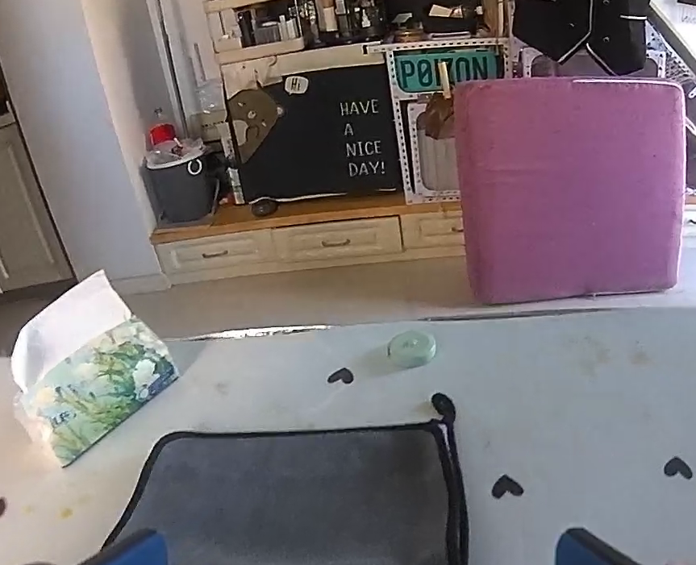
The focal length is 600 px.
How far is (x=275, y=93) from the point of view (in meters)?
2.08

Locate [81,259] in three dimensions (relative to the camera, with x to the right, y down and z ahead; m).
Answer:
(-1.136, -0.129, 2.401)

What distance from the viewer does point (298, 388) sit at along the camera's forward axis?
622 mm

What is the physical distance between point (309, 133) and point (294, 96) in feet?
0.49

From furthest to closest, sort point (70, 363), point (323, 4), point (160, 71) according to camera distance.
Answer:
point (160, 71)
point (323, 4)
point (70, 363)

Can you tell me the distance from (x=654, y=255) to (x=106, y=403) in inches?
71.92

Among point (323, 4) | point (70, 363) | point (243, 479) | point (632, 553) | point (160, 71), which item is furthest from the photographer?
point (160, 71)

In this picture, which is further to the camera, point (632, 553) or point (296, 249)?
point (296, 249)

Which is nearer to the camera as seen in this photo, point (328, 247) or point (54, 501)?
point (54, 501)

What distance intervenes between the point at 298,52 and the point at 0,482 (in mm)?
1776

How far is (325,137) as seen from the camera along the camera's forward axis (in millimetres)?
2135

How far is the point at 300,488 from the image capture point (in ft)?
1.61

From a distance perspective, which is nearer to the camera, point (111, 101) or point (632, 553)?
point (632, 553)

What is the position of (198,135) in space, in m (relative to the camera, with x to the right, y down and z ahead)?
(-0.640, -0.653, 2.499)

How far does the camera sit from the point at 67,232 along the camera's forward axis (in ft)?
7.67

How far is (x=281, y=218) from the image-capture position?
224.5cm

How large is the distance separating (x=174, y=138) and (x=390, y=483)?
212.0 centimetres

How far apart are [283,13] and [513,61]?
31.97 inches

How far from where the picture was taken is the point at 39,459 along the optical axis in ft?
1.92

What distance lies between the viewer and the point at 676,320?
626mm

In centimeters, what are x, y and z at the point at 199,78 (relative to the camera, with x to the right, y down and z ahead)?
(-63.6, -90.1, 245.1)

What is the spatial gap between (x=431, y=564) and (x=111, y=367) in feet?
1.29

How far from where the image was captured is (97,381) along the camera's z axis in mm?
586
